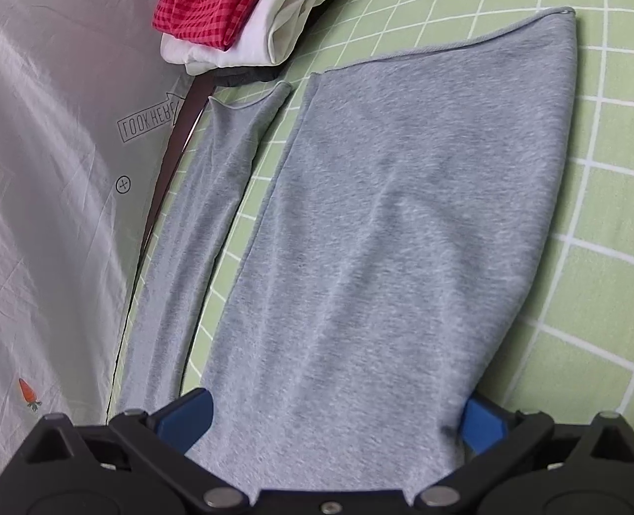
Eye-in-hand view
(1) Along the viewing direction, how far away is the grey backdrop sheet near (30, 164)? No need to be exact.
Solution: Roughly 45cm
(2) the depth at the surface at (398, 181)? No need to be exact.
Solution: Roughly 20cm
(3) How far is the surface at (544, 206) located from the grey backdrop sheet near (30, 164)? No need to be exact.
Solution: Roughly 65cm
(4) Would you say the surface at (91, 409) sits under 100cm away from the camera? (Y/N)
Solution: Y
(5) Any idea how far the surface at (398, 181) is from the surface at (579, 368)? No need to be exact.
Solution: Roughly 14cm
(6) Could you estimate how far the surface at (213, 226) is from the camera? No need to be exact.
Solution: Roughly 37cm
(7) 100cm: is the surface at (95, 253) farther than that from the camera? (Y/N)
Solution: N
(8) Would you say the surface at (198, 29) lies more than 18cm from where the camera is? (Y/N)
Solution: Y
